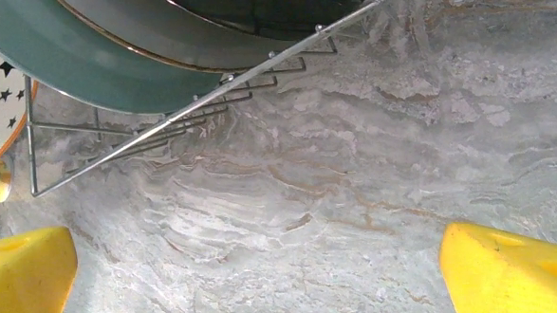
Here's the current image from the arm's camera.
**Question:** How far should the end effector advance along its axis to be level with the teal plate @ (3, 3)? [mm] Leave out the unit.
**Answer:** 126

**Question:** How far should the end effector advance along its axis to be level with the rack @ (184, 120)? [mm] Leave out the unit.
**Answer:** 124

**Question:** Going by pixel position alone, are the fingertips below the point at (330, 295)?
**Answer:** No

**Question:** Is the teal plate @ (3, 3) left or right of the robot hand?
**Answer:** left

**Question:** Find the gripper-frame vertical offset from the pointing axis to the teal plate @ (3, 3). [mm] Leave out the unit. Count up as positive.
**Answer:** 37

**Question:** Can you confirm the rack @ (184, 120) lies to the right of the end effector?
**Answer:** No

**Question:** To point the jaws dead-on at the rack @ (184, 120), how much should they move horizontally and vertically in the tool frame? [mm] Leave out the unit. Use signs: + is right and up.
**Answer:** (-42, -31)

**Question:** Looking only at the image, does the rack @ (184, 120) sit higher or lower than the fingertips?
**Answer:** Higher

